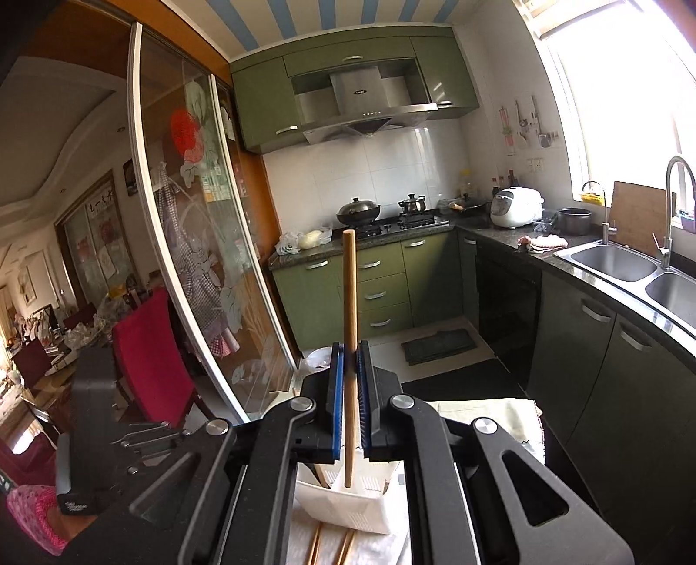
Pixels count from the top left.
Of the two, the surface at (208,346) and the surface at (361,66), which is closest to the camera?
surface at (208,346)
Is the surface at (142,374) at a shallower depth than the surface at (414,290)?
Yes
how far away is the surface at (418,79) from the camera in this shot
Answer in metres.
1.49
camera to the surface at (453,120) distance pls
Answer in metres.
1.87
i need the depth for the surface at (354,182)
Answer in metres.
2.08
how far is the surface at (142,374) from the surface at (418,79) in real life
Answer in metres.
2.42
